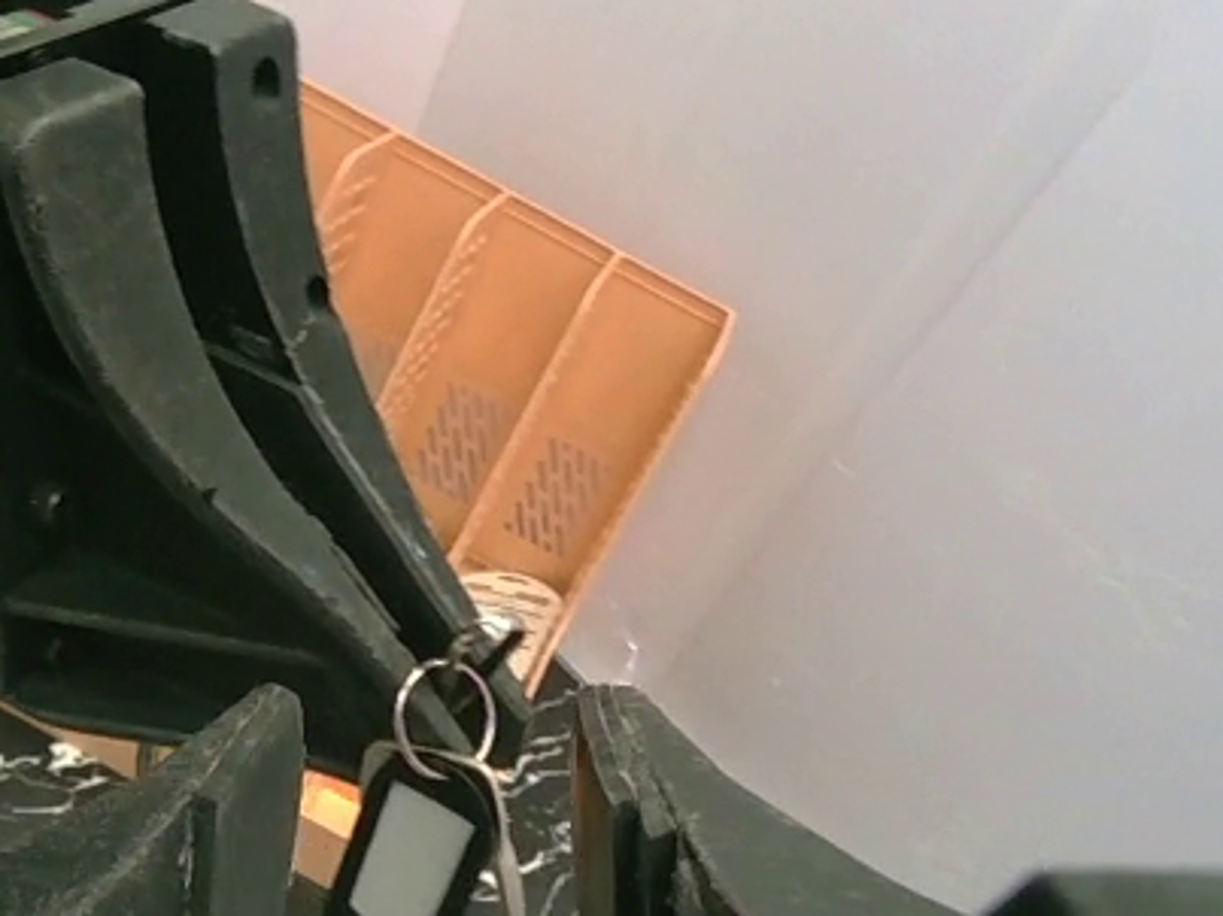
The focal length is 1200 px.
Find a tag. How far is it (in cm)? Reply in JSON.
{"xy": [426, 829], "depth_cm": 18.9}
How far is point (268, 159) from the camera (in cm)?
17.1
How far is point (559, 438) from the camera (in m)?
0.820
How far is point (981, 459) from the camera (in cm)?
68.3
